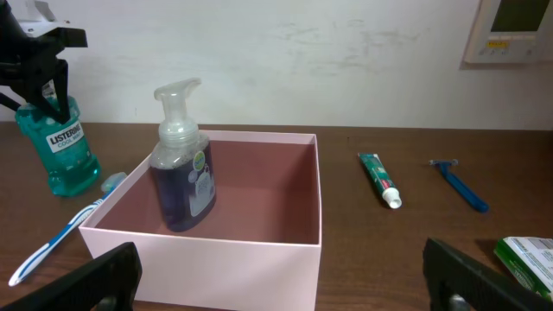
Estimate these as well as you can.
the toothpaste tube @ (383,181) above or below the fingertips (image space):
above
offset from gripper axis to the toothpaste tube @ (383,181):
15.4 cm right and 13.0 cm down
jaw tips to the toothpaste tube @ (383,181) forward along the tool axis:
27.7 cm
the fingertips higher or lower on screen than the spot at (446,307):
higher
